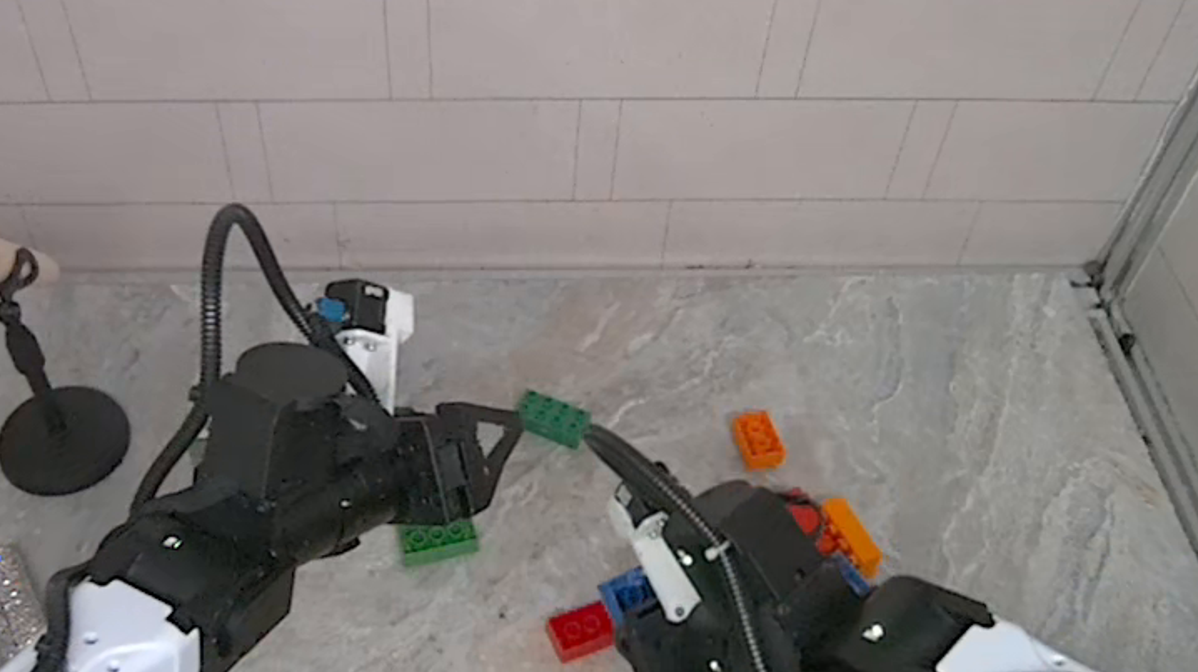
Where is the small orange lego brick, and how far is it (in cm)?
(761, 449), 106.4 cm
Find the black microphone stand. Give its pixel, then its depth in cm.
(64, 441), 106.6 cm
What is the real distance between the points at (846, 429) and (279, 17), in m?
0.609
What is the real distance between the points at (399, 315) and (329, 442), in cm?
12.3
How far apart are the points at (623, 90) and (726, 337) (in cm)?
25.2
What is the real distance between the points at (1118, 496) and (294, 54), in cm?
80.0
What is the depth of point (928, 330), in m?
1.172
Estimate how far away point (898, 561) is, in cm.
100.6
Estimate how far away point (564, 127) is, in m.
1.128
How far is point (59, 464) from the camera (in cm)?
104.7
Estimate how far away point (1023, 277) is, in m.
1.210
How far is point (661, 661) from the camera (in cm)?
73.1
